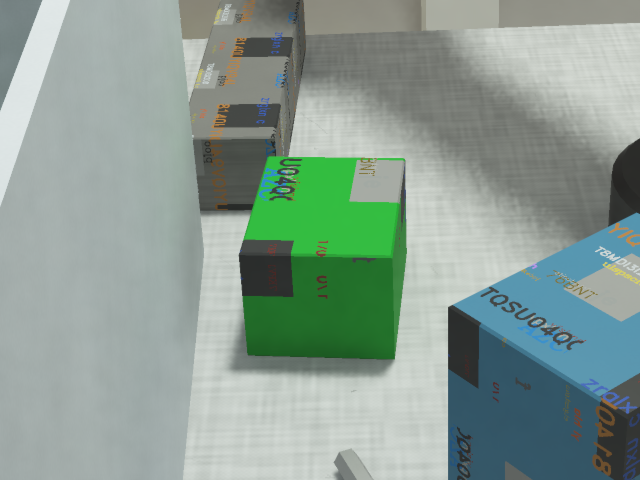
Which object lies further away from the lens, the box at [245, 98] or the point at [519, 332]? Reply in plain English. Probably the box at [245, 98].
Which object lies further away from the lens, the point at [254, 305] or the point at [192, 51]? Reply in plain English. Probably the point at [192, 51].
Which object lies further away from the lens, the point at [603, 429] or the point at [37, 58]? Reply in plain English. Probably the point at [603, 429].
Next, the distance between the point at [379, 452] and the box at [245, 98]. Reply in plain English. Around 23.1 centimeters, point to point.
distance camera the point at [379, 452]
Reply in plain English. Around 53.5 centimeters.
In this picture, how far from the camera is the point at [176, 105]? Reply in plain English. Its depth is about 56.8 centimeters.
